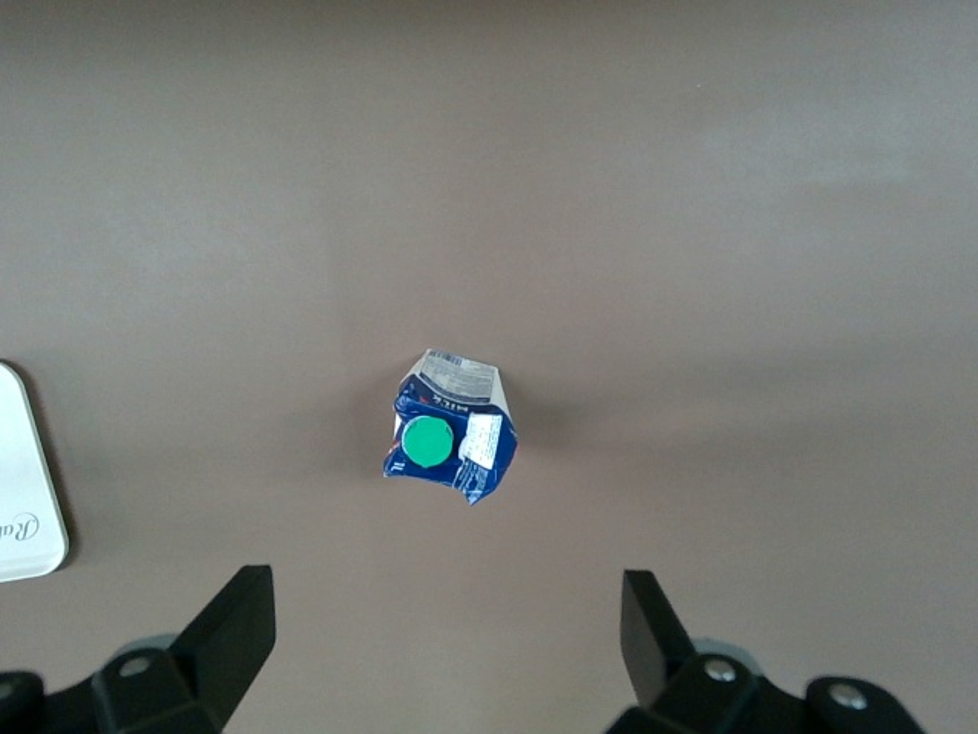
**Is the green cap at [425, 439] too wide for a parallel gripper with a 4.8 centimetres stroke?**
no

**Hey, the place where the green cap at [425, 439] is: how would the blue milk carton at [453, 424] have to move to get there, in the camera's left/right, up/down and forward/back?**
2 centimetres to the left; 1 centimetre down; 0 centimetres back

